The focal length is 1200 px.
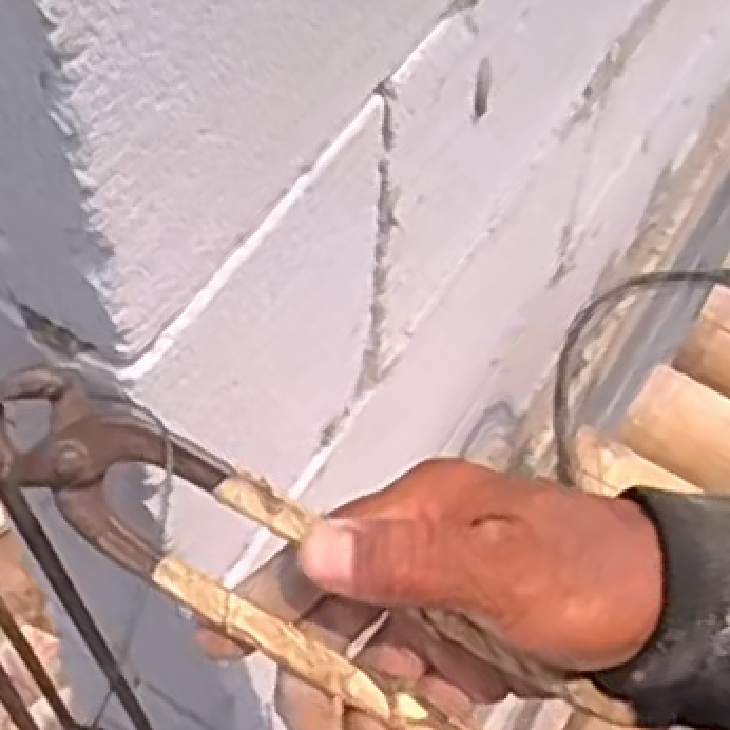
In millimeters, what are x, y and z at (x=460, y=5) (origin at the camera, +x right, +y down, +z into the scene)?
(39, -145, 474)

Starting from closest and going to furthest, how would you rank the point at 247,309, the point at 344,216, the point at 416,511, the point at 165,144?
the point at 165,144 < the point at 416,511 < the point at 247,309 < the point at 344,216

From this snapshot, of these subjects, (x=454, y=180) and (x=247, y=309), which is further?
(x=454, y=180)

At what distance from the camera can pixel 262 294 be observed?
0.438 m

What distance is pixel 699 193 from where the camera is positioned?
153.0 centimetres

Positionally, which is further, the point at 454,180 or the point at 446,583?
the point at 454,180

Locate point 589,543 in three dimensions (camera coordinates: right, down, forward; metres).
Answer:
(0.063, 0.050, 0.345)

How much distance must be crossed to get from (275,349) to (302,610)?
130 mm

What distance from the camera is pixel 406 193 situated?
51.4 centimetres

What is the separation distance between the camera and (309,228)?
1.451 ft

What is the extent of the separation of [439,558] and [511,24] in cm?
29.4

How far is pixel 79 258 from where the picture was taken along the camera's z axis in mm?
330

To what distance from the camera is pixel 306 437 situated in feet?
1.854

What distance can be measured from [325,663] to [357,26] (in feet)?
0.675

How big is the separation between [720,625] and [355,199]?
216 millimetres

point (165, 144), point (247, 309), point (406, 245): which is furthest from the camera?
point (406, 245)

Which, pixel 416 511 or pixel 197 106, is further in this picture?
pixel 416 511

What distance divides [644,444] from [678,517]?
441 millimetres

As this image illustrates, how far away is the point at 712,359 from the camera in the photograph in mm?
817

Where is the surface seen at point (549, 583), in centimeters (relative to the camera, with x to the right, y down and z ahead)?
(5.0, 5.9, 33.6)

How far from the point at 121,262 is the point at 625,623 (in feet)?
0.561

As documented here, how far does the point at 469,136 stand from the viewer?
0.559m

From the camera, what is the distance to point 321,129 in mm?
416
